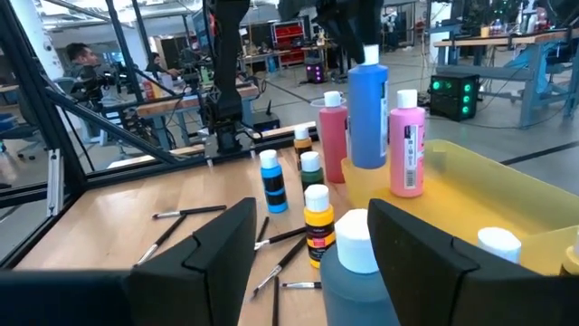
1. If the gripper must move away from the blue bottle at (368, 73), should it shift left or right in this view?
Left.
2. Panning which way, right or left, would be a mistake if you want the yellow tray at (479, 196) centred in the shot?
Left.
